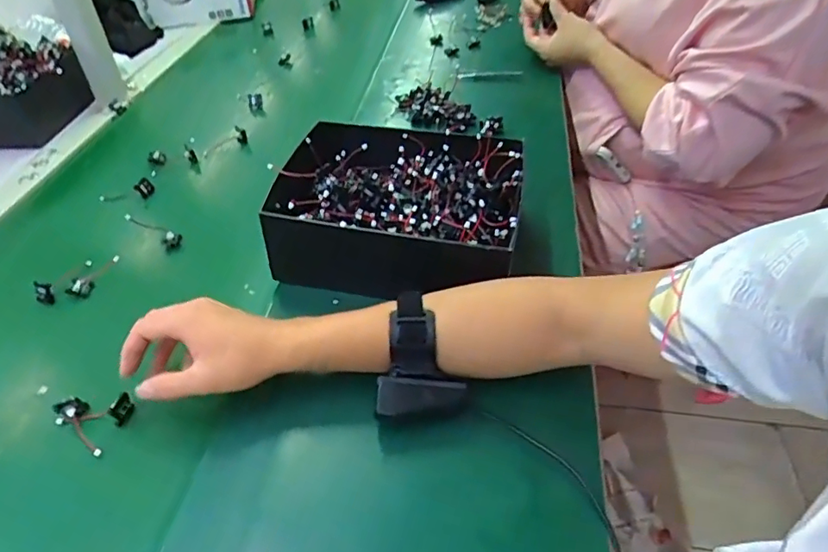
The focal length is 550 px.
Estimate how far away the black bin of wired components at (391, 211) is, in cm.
56.7
